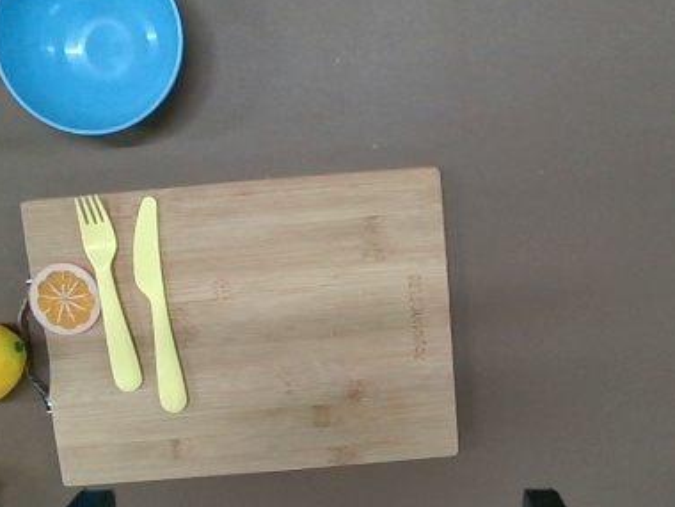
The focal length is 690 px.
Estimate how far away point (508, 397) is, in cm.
57.7
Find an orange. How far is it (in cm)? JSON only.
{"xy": [64, 290], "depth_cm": 54.3}
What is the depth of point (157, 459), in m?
0.568
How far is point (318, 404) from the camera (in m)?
0.563
